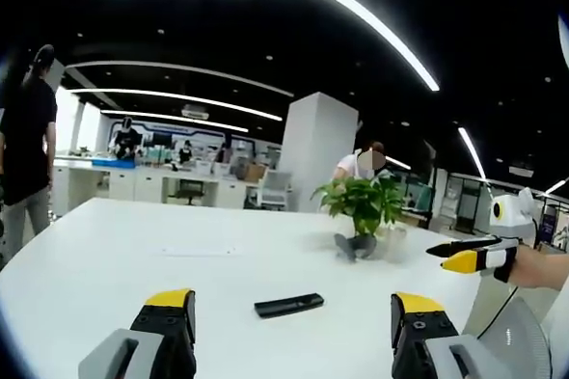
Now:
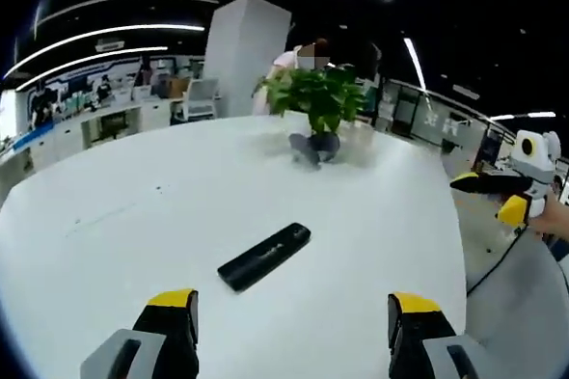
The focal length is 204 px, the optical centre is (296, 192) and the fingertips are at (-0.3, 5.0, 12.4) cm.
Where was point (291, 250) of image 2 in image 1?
[308, 307]
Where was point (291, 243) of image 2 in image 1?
[308, 303]
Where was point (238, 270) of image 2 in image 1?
[268, 308]
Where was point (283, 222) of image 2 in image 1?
[309, 292]
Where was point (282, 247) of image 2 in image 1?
[301, 304]
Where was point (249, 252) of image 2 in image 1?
[278, 301]
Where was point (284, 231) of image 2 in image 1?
[306, 296]
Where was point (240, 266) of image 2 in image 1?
[270, 306]
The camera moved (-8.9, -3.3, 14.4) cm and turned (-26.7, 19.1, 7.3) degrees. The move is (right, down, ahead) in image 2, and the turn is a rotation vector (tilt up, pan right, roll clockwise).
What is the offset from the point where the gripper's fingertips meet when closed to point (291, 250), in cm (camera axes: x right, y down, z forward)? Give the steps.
Match in image 1: (308, 307)
Lens distortion: too large to triangulate
Estimated depth ~ 28.1 cm
Right of the camera = (x - centre x) * depth / focal length = (291 - 296) * 28.1 / 204 = -0.7 cm
Down from the camera = (y - centre y) * depth / focal length = (250 - 192) * 28.1 / 204 = 8.0 cm
Offset = (right, down, depth) - fingertips = (-0.7, 8.0, 28.1) - (-0.3, 5.0, 12.4) = (-0.4, 3.0, 15.7) cm
Between the fingers? no
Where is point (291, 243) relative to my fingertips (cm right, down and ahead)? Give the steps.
Match in image 1: (308, 303)
Lens distortion: too large to triangulate
Estimated depth ~ 28.8 cm
Right of the camera = (x - centre x) * depth / focal length = (291 - 296) * 28.8 / 204 = -0.7 cm
Down from the camera = (y - centre y) * depth / focal length = (243 - 192) * 28.8 / 204 = 7.2 cm
Offset = (right, down, depth) - fingertips = (-0.7, 7.2, 28.8) - (-0.3, 5.0, 12.4) = (-0.4, 2.2, 16.4) cm
Between the fingers? no
